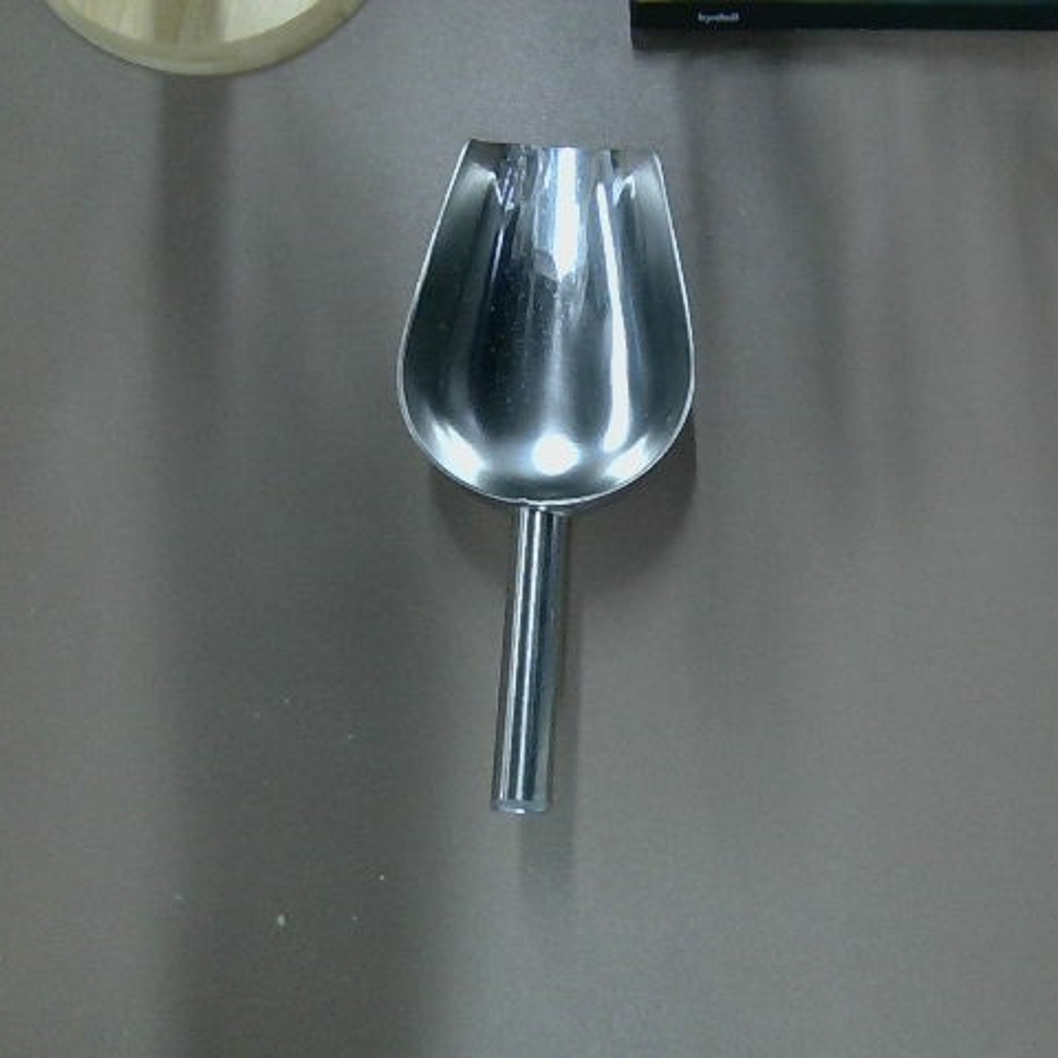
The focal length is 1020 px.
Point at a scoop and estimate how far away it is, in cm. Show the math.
Position in the image: (545, 397)
Edges: (517, 812), (561, 147)
Apparent size = √((561 - 517)² + (812 - 147)²) = 666 px
True size ≈ 23.0 cm
Distance from the camera = focal length × true size / apparent size = 1020 × 23.0 / 666 = 35.2 cm
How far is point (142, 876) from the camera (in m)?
0.351
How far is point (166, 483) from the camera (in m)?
0.365
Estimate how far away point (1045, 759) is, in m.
0.364
